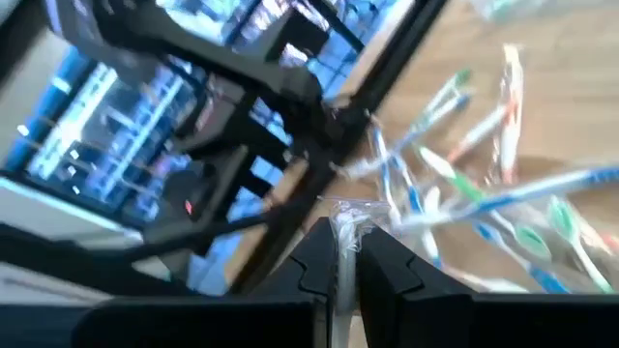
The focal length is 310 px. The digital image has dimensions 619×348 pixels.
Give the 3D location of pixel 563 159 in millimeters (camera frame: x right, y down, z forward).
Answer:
(225, -13, 280)

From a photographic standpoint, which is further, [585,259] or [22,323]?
[22,323]

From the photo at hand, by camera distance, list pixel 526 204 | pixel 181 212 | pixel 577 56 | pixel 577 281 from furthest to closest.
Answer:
pixel 181 212
pixel 577 56
pixel 526 204
pixel 577 281

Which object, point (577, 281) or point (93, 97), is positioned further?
point (93, 97)

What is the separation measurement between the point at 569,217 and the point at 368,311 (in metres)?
0.241

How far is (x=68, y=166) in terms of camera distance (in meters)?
3.001

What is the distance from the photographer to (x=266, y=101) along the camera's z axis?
492 millimetres

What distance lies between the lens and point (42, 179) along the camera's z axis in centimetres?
291.9

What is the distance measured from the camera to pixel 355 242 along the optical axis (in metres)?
0.087

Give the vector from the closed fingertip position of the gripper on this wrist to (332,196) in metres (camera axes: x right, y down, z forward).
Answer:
(0.017, 0.020, 0.410)

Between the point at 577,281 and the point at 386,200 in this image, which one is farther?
the point at 386,200

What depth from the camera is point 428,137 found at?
1.376 feet

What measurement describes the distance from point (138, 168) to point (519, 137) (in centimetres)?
358.5

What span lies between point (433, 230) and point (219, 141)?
24.94 inches

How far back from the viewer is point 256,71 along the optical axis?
474 millimetres

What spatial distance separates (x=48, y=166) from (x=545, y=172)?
3.807m

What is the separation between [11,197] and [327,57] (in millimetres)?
3260

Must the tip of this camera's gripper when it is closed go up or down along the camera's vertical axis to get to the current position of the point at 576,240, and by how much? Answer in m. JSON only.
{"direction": "down", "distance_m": 0.031}

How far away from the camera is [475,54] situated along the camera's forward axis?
1.431 feet

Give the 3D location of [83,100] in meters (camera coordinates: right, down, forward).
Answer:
(-2.202, -0.698, 2.934)

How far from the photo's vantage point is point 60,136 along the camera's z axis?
9.572ft

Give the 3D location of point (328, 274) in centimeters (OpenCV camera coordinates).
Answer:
(0.3, 2.1, 6.6)

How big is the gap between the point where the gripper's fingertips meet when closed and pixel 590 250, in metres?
0.224

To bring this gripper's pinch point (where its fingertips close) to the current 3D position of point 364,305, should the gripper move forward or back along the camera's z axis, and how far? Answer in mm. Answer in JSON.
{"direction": "back", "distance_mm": 26}

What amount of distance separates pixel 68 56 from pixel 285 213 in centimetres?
329.0

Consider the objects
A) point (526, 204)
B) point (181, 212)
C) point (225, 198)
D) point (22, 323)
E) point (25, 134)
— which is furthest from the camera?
point (25, 134)

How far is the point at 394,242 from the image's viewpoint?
0.082 meters
